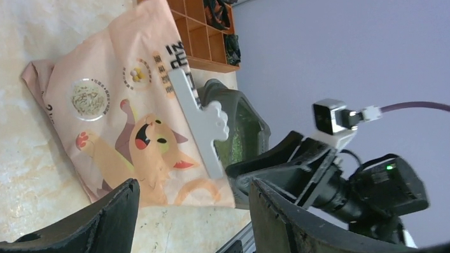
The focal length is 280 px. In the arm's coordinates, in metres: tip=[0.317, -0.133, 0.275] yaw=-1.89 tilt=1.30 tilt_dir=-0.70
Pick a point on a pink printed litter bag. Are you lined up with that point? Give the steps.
Pink printed litter bag: pixel (104, 93)
Where the gripper would land if it went straight down: (0, 201)
Offset right in the picture ≈ 0.051 m
Offset up in the picture ≈ 0.120 m
Picture right, in the arm's axes = (cos(yaw), sin(yaw)) = (cos(-1.89), sin(-1.89)) = (-0.314, -0.949)
Picture up, in the arm's axes = (-sin(yaw), cos(yaw)) = (0.949, -0.314)
Move = offset right · picture right + offset up · picture up = 0.051 · (-0.314, -0.949) + 0.120 · (0.949, -0.314) = (0.098, -0.086) m
Goal = tip + move = (0.317, -0.133) + (0.098, -0.086) = (0.415, -0.219) m
Distance to move = √(0.098² + (-0.086)²) = 0.130 m
Lined up (within 0.02 m)? 0.130 ≥ 0.02, so no
